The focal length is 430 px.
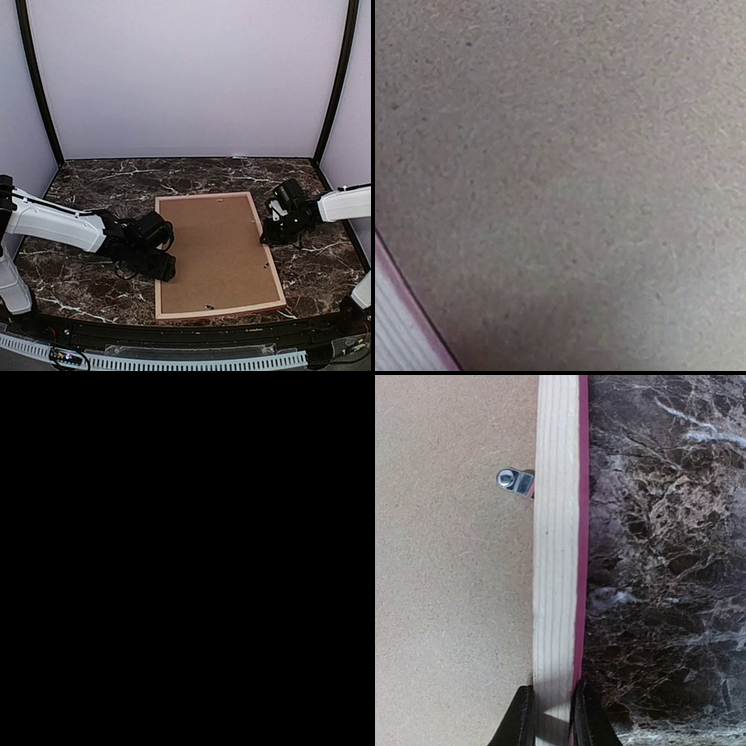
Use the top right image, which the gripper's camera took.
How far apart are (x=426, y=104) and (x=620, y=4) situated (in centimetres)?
5.0

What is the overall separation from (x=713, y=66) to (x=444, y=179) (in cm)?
6.7

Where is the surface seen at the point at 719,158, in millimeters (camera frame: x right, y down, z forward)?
(37, -7, 97)

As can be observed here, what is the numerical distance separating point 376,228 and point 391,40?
0.041 m

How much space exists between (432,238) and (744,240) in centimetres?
7.2

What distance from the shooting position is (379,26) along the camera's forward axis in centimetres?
8.7

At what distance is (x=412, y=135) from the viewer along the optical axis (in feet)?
0.288

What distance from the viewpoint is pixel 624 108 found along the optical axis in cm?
9.4

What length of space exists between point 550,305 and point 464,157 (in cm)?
3.6

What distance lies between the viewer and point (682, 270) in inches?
3.72

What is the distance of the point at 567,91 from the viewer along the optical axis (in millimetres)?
92

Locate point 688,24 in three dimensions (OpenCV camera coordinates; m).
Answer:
(0.031, -0.039, 0.097)

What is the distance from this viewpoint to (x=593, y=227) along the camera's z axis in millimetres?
92

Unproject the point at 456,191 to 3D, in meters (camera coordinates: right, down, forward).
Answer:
(-0.022, 0.001, 0.089)

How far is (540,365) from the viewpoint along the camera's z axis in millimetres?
89

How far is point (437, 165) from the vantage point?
88mm

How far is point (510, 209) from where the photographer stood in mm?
90

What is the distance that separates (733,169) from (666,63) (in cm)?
2.9
